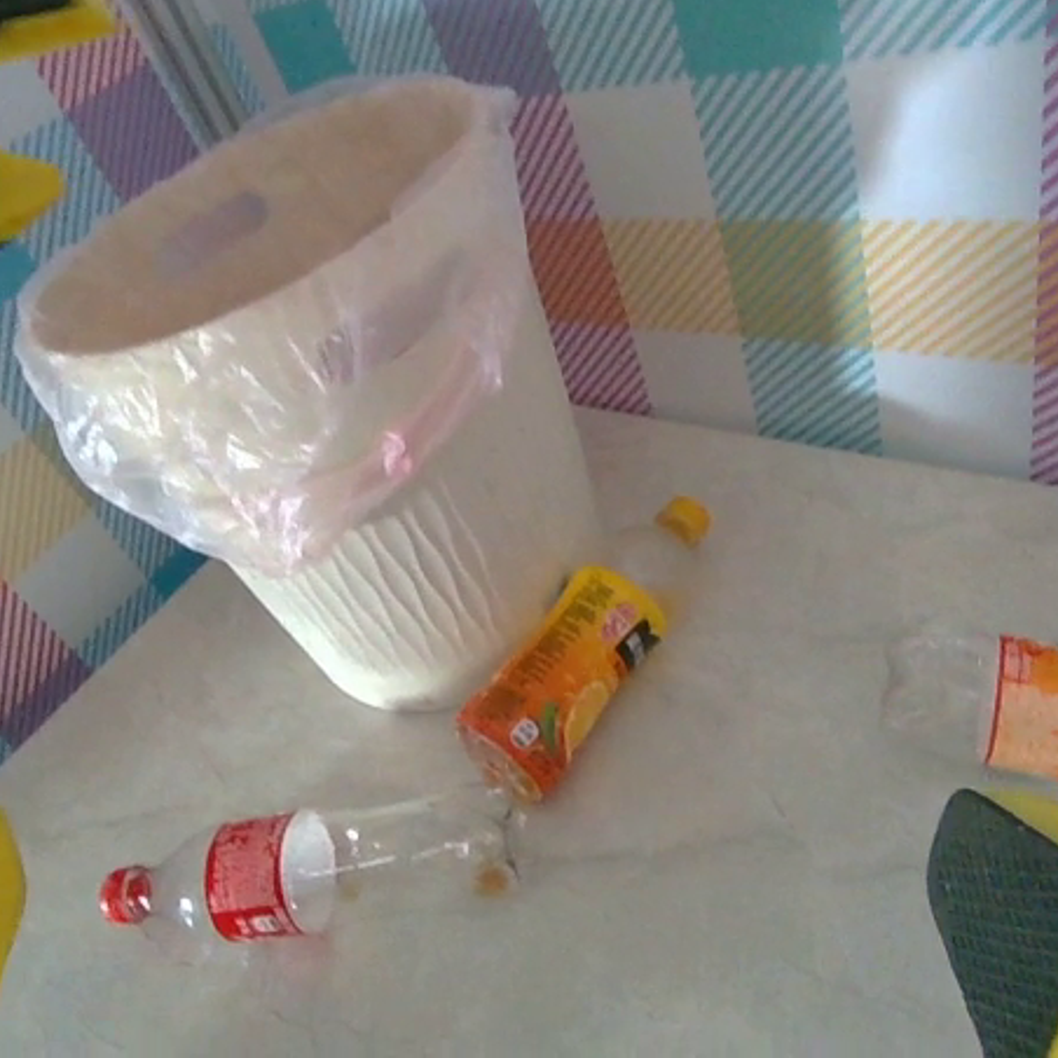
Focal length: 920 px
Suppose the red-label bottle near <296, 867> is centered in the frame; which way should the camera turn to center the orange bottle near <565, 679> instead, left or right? Right.
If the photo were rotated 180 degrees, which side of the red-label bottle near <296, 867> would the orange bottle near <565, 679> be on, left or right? Left.
